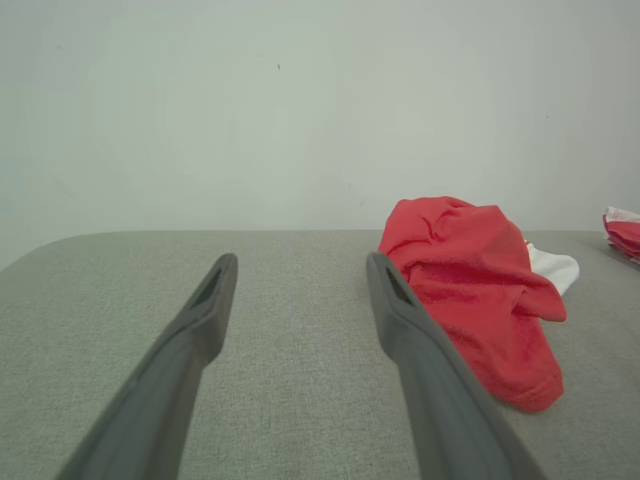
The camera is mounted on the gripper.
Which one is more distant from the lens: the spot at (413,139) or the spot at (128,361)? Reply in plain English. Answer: The spot at (413,139) is further.
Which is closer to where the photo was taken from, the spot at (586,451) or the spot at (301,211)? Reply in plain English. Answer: The spot at (586,451) is nearer.
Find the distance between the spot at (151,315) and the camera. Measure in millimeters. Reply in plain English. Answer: 284 mm from the camera.
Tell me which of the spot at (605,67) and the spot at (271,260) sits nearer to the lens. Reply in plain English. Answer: Pretty sure it's the spot at (271,260).
